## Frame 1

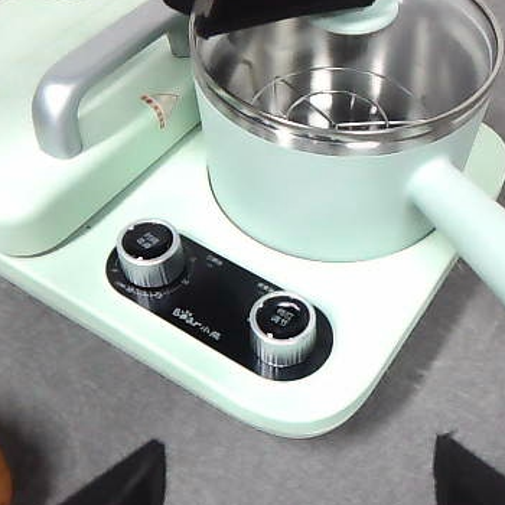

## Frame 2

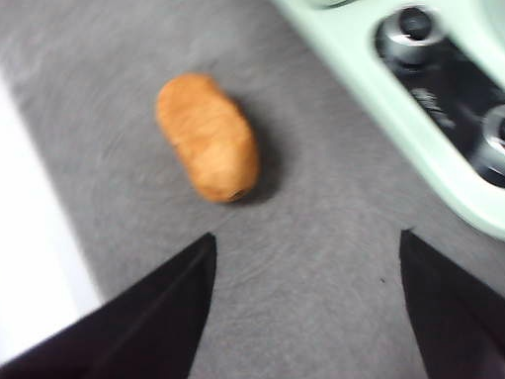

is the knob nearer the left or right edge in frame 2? Right
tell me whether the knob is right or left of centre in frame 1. Left
